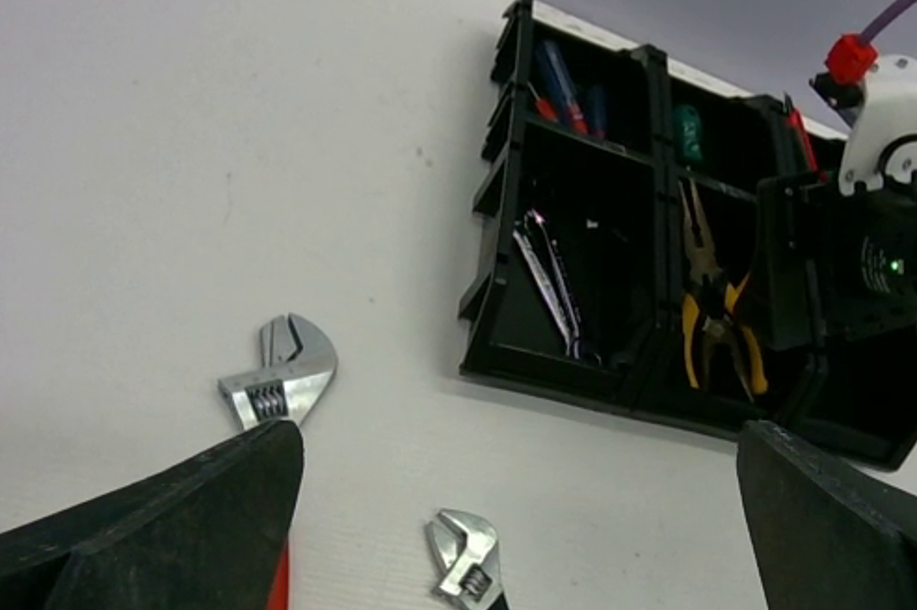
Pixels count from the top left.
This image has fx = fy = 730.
Q: Suppose the pliers at pixel [709, 304] was accidentally set down in the wrench at pixel [464, 542]'s spot. To return it, should it go left or right in this view?
(1) left
(2) right
A: (2)
Q: Cropping away the lower part of the picture bit by bit, which of the pliers at pixel [709, 304] or the wrench at pixel [464, 542] is the last to remain?
(1) the wrench
(2) the pliers
A: (2)
Q: Which way, rightward or leftward in the camera's view, must the wrench at pixel [464, 542] be slid to knock into the pliers at pixel [709, 304]?
(1) leftward
(2) rightward
A: (2)
